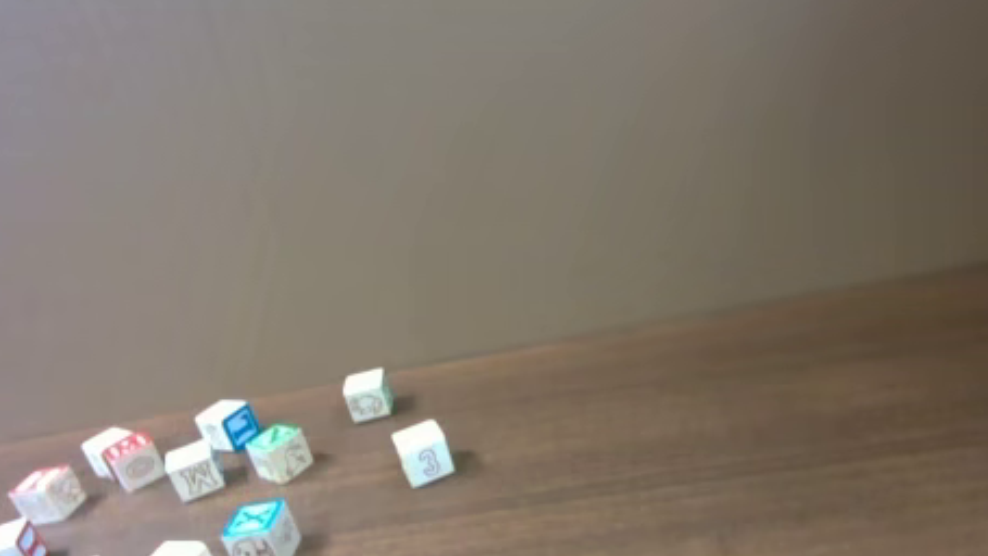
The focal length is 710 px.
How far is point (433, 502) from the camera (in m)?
0.440
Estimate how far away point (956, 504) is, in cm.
34.9
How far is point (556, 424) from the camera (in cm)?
49.6
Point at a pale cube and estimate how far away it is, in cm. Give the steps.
Pixel: (420, 441)
Endpoints: (414, 427), (433, 478)
Apparent size = √((433 − 414)² + (478 − 427)²) = 54 px
Actual size ≈ 3.5 cm
Distance = focal length × actual size ÷ apparent size = 710 × 3.5 ÷ 54 = 46.0 cm
